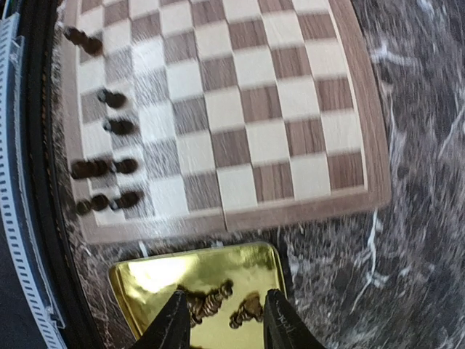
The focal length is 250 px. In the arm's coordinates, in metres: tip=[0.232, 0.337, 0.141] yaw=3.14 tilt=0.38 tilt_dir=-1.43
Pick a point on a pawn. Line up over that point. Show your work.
Pawn: pixel (115, 101)
Going straight down, the gripper lands at: (234, 230)
Error right in the image ≈ -0.097 m
Error up in the image ≈ 0.107 m
Image right, in the arm's axes = (cos(yaw), sin(yaw)) = (cos(3.14), sin(3.14)) = (-1.000, 0.002)
Image up, in the arm's axes = (-sin(yaw), cos(yaw)) = (-0.002, -1.000)
Move = error right * image right + error up * image up = -0.097 * (-1.000, 0.002) + 0.107 * (-0.002, -1.000) = (0.097, -0.107) m
Target = tip + move = (0.232, 0.337) + (0.097, -0.107) = (0.329, 0.230) m
Distance to move = sqrt(0.097^2 + (-0.107)^2) = 0.144 m
Lined up to begin with (within 0.02 m)? 0.144 >= 0.02, so no
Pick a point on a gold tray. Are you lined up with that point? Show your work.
Gold tray: pixel (144, 283)
Going straight down, the gripper lands at: (234, 230)
Error right in the image ≈ -0.094 m
Error up in the image ≈ -0.069 m
Image right, in the arm's axes = (cos(yaw), sin(yaw)) = (cos(3.14), sin(3.14)) = (-1.000, 0.002)
Image up, in the arm's axes = (-sin(yaw), cos(yaw)) = (-0.002, -1.000)
Move = error right * image right + error up * image up = -0.094 * (-1.000, 0.002) + (-0.069) * (-0.002, -1.000) = (0.094, 0.069) m
Target = tip + move = (0.232, 0.337) + (0.094, 0.069) = (0.326, 0.406) m
Distance to move = sqrt(0.094^2 + 0.069^2) = 0.117 m
Lined up (within 0.02 m)? 0.117 >= 0.02, so no
